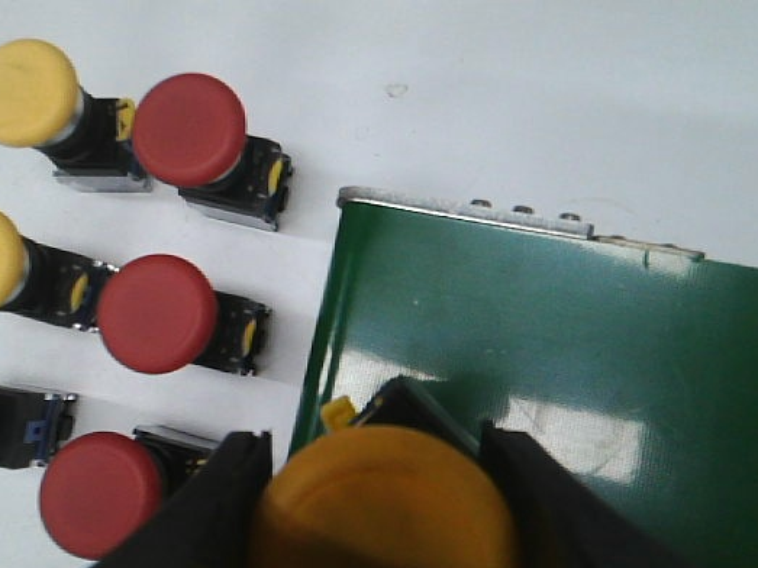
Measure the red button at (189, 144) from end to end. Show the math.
Real size ≈ 3.6 cm
Endpoints: (189, 74), (189, 186)
Apparent size = 186 - 74 = 112 px
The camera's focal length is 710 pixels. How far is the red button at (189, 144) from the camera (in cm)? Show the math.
Depth = focal length · real size / apparent size = 710 · 3.6 / 112 = 22.8 cm
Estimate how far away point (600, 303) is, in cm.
21.2
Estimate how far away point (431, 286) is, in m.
0.22
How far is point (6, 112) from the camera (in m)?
0.24
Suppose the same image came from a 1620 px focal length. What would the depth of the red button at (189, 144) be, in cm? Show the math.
Depth = focal length · real size / apparent size = 1620 · 3.6 / 112 = 52.1 cm
